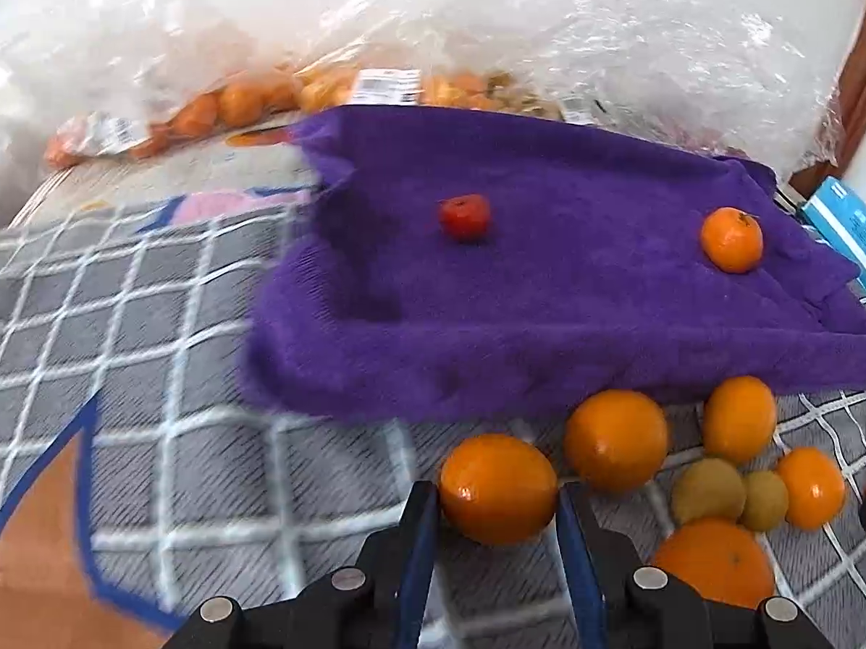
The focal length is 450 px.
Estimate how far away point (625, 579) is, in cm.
7.6
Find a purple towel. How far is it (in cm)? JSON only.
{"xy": [591, 289], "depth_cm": 20.9}
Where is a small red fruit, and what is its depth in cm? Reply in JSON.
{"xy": [466, 217], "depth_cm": 19.6}
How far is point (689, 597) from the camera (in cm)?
6.8
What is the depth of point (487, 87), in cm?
31.7
